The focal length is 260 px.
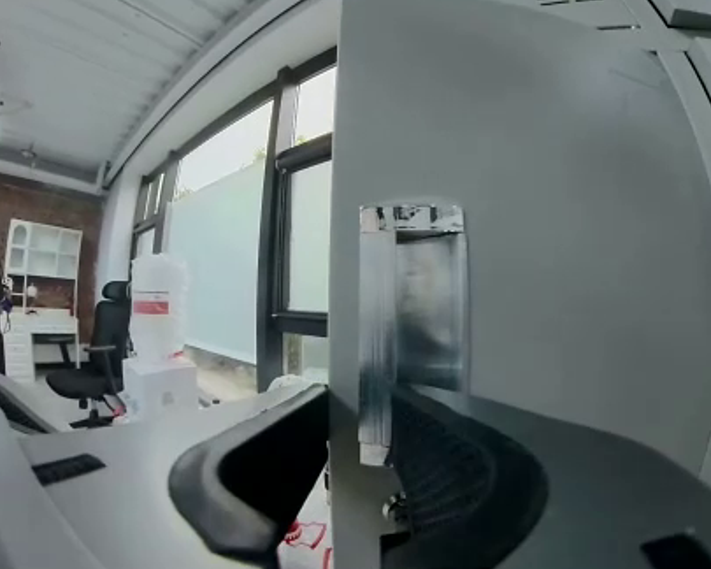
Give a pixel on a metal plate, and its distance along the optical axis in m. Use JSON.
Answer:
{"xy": [413, 309], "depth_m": 0.105}

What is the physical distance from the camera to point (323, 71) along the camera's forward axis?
1305mm

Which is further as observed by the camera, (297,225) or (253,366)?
(253,366)

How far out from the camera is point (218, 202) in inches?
69.25

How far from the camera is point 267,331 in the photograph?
1306 millimetres

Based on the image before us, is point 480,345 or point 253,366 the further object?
point 253,366

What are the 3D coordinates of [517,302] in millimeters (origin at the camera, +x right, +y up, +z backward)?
(65, -9, -98)

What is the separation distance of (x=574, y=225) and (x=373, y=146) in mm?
97

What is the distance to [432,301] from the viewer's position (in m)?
0.10

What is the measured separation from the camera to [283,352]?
1363 mm

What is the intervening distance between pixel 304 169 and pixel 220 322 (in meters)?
1.14

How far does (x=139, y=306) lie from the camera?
102.9 centimetres

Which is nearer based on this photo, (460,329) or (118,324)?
(460,329)

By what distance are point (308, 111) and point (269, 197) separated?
1.954 ft

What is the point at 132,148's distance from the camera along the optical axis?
85.97 inches

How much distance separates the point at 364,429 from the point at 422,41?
0.19 meters

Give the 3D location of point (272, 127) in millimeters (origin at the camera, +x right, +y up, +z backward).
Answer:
(-490, 910, -1355)

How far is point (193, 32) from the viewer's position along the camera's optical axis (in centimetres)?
116.8
